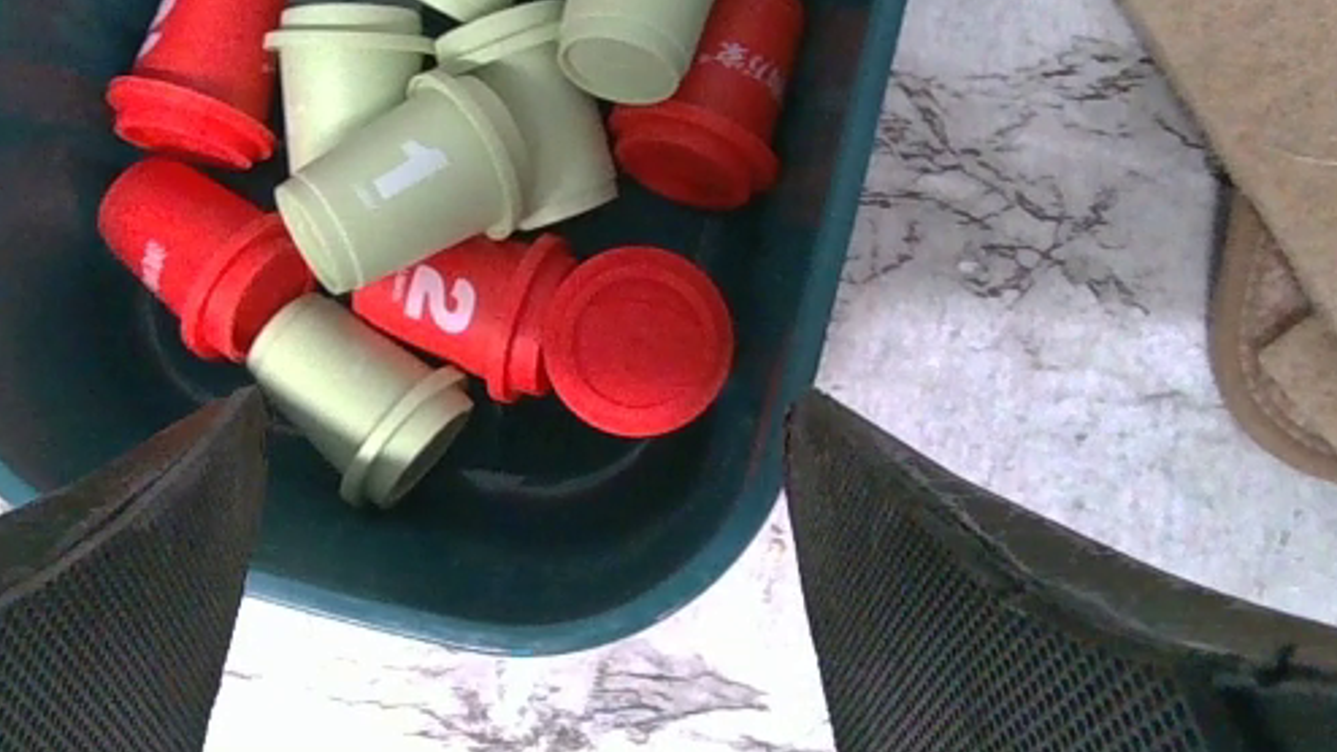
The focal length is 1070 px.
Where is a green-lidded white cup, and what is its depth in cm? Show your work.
Pixel: (366, 401)
Edge pixels: (279, 313), (432, 466)
Span in pixels = √((432 - 279)² + (466 - 313)²) = 216 px
Actual span ≈ 4.6 cm
Depth = focal length · actual span / span in pixels = 1070 · 4.6 / 216 = 22.8 cm
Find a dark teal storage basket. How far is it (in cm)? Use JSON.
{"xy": [553, 536], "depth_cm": 22.7}
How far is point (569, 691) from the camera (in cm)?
24.8
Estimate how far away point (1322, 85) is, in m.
0.215
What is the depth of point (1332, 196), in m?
0.213
